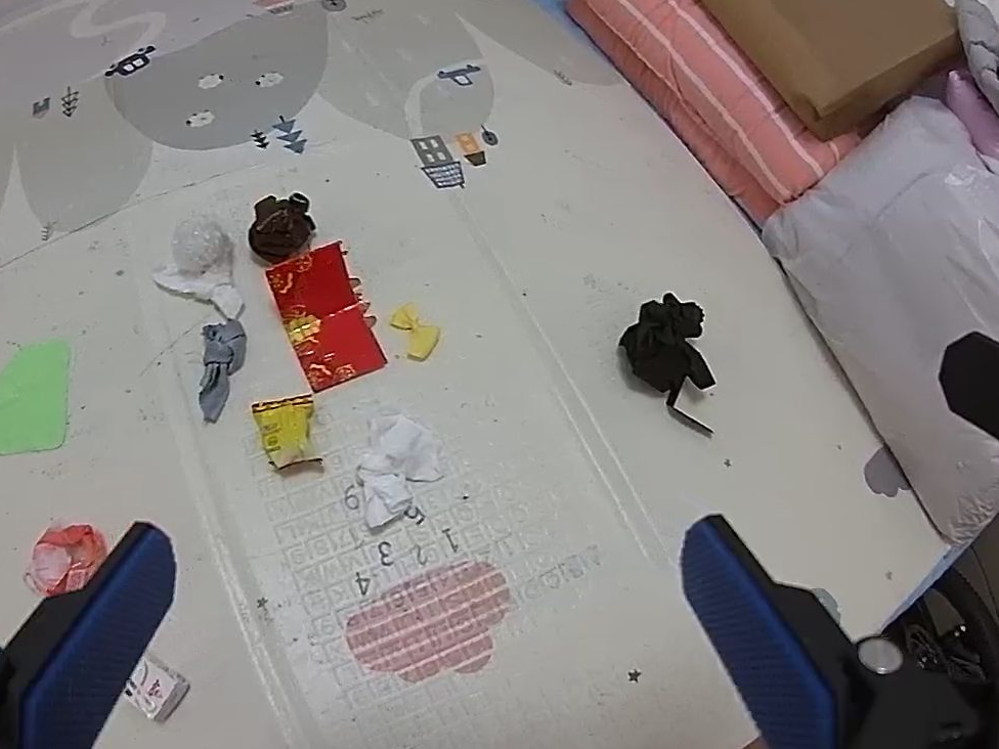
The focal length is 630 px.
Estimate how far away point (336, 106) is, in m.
0.878
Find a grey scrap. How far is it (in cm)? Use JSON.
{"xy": [221, 364], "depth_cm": 65.3}
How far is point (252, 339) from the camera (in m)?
0.698
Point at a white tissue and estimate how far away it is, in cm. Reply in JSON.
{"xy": [398, 461], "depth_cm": 62.2}
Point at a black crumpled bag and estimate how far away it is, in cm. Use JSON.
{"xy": [664, 354], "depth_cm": 65.1}
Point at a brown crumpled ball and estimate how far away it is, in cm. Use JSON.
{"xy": [280, 226], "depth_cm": 69.5}
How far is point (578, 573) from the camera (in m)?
0.589
